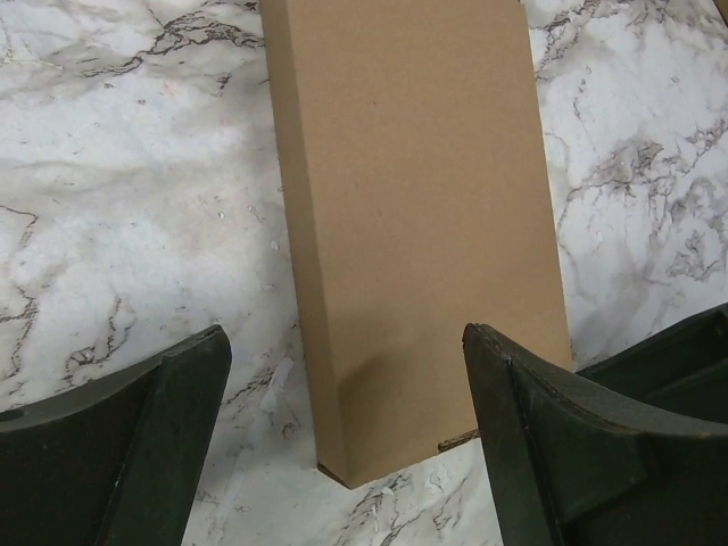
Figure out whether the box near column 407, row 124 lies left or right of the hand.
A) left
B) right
B
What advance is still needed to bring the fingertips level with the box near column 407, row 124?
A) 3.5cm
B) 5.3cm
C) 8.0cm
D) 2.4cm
C
